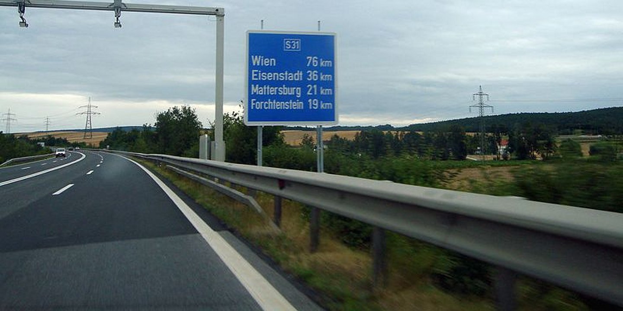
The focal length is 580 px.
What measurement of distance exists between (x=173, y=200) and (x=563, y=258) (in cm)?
1175

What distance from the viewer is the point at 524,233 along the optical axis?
3.07 m

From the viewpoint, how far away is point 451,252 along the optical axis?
5.11m

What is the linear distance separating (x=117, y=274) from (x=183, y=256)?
40.5 inches

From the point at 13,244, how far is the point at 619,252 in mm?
7348

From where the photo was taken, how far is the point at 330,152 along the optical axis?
516 inches

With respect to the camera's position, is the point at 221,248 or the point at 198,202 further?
the point at 198,202

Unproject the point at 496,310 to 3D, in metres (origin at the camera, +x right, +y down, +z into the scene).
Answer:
(1.15, 0.97, 3.63)

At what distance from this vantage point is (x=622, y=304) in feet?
8.26

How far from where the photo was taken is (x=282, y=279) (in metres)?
5.61

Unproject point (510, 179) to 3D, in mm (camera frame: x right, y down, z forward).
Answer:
(1940, 230, 5668)

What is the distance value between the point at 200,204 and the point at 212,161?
1.23 metres

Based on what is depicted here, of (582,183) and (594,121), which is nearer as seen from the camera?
(582,183)

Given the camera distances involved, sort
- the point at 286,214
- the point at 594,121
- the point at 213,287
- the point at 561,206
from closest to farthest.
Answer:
the point at 561,206
the point at 213,287
the point at 594,121
the point at 286,214

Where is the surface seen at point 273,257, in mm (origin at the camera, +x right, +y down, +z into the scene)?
(-433, 1158, 6590)

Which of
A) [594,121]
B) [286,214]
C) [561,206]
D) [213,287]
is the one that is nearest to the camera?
[561,206]

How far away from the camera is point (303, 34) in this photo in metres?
12.7

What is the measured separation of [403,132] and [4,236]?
6575 millimetres

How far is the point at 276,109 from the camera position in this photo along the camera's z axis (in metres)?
12.7

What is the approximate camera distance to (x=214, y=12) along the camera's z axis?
17938 mm

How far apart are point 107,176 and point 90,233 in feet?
57.2

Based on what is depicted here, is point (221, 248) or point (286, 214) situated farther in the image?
point (286, 214)

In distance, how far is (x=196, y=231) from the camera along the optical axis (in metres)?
8.79
